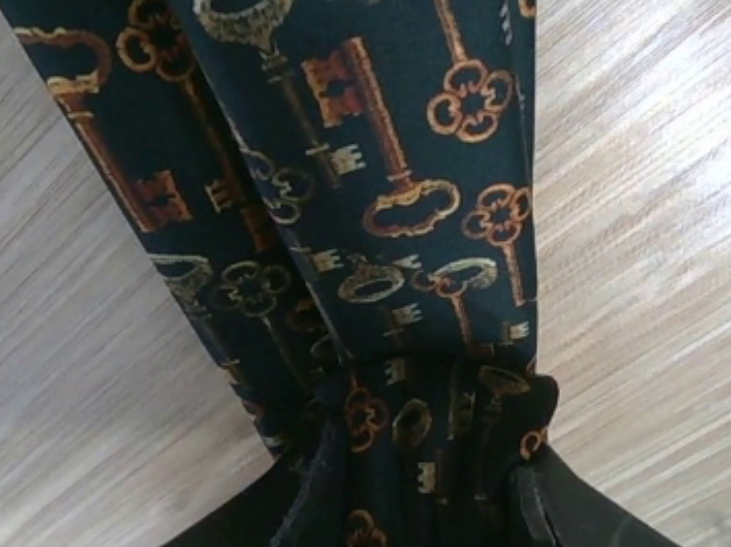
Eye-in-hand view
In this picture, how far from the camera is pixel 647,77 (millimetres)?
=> The depth is 106 millimetres.
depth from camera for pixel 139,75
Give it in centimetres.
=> The depth is 8.9 centimetres.
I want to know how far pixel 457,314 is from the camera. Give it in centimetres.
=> The depth is 11.5 centimetres.
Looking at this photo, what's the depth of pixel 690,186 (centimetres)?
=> 12.3 centimetres or so.
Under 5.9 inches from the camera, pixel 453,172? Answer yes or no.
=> Yes
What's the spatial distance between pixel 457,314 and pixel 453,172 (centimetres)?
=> The distance is about 2.5 centimetres.
